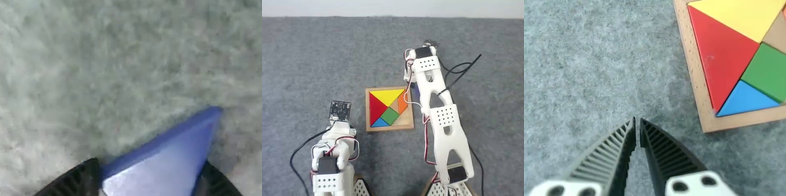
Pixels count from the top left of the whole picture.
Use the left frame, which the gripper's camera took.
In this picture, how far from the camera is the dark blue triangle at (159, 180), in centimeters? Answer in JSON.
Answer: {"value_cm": 12.0}
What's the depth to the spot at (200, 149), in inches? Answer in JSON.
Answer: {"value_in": 4.6}
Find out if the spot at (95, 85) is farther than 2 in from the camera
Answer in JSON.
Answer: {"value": true}
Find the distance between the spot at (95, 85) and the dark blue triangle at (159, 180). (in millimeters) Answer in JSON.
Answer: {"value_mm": 42}
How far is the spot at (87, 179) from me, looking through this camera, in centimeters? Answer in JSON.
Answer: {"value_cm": 11.2}
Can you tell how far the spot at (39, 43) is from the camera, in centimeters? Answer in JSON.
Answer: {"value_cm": 11.2}
